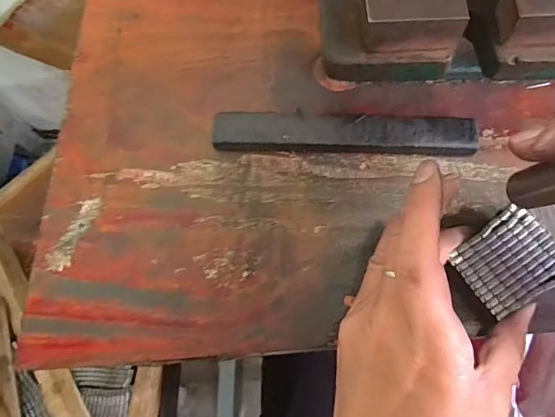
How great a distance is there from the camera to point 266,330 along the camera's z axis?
23.2 cm

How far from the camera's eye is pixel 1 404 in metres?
0.378

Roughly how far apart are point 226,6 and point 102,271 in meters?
0.184

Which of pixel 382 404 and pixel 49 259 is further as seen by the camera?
pixel 49 259

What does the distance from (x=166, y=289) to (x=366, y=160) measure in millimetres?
129

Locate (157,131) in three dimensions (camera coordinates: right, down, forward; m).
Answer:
(-0.070, -0.047, 0.270)

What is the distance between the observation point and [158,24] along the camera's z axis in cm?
29.6

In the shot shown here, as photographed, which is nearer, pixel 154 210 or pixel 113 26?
pixel 154 210

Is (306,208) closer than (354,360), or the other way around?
(354,360)

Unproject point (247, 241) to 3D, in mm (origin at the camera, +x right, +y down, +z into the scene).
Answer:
(-15, 17, 248)

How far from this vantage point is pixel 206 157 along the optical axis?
0.265 meters

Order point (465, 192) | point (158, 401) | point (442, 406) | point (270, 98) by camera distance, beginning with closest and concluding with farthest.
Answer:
point (442, 406), point (465, 192), point (270, 98), point (158, 401)

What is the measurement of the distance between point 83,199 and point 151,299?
72 millimetres

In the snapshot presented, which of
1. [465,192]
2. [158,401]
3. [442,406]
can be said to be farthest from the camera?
[158,401]

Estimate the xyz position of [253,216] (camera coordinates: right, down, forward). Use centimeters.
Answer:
(-1.2, 0.3, 25.1)

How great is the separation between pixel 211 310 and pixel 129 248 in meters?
0.057

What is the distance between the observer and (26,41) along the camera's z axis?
0.769 meters

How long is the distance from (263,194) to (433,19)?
0.134m

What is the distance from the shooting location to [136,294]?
0.246 metres

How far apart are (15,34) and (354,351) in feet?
2.630

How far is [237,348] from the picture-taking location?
0.760 feet

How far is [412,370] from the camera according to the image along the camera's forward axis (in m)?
0.168

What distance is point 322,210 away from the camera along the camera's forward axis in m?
0.248
